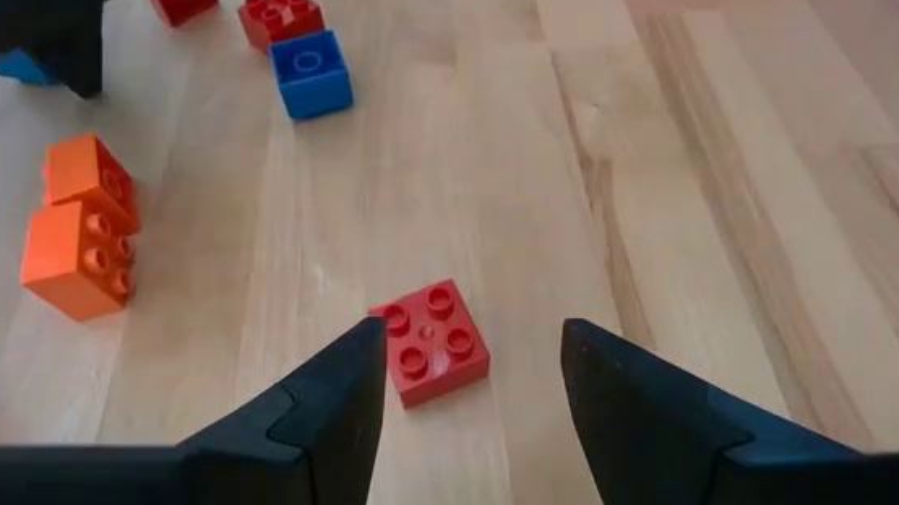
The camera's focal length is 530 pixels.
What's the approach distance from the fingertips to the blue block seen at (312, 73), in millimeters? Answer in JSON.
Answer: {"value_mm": 158}
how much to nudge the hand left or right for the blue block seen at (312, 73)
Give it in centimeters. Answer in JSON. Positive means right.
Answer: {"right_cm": -6.3}
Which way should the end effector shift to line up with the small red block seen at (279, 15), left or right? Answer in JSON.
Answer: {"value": "left"}
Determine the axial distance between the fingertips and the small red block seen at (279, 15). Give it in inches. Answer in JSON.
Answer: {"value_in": 7.4}
